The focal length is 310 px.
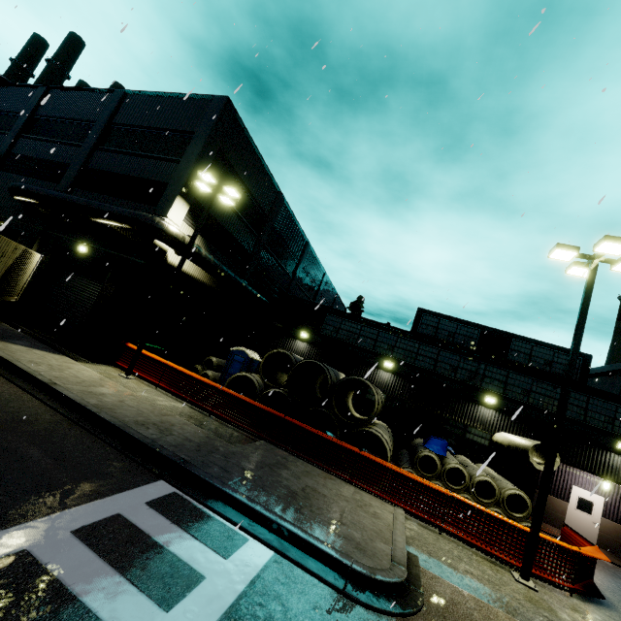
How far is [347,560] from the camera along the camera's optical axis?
5.87 meters

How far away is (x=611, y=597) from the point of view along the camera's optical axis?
9.94 meters

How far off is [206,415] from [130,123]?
58.8ft

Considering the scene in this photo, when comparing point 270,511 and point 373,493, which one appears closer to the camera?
point 270,511

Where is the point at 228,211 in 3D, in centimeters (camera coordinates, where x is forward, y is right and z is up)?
(1962, -518, 629)

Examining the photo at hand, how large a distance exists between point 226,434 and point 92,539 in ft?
22.7

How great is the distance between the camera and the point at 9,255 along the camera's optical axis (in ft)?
38.3

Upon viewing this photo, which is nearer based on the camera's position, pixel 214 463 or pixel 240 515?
pixel 240 515

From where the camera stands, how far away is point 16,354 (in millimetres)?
10484

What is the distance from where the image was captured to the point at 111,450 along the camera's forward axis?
23.4ft

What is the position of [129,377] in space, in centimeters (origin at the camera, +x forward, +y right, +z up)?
(1362, -794, -296)

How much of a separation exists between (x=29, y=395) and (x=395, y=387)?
676 inches

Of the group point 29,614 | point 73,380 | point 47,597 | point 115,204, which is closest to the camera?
point 29,614

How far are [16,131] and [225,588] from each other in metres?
30.5

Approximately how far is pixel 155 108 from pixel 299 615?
76.7 feet

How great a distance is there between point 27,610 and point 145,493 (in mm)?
2839

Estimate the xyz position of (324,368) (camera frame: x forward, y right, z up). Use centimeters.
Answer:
(1366, 62, -254)

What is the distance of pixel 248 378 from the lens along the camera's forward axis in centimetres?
1703

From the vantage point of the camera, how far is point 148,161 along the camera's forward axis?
1725 cm

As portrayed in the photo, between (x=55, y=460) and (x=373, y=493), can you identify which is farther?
(x=373, y=493)

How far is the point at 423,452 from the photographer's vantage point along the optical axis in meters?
13.1

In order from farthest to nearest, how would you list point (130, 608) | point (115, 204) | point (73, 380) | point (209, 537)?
point (115, 204)
point (73, 380)
point (209, 537)
point (130, 608)

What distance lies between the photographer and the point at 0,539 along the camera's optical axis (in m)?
3.89
